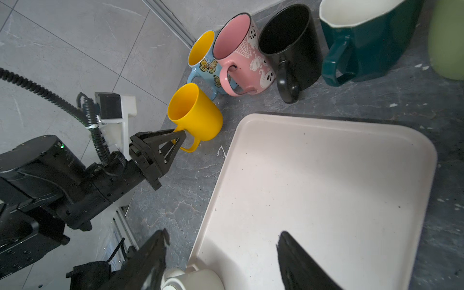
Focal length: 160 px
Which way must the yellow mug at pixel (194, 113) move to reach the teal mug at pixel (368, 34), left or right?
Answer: right
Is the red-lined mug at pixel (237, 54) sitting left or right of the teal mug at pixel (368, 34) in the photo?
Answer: left
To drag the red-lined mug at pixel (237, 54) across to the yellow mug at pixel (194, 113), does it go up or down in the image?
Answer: down
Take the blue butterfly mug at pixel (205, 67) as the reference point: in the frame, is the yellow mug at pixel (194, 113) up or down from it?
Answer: down
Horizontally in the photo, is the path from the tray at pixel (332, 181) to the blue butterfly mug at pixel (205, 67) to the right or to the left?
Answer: left
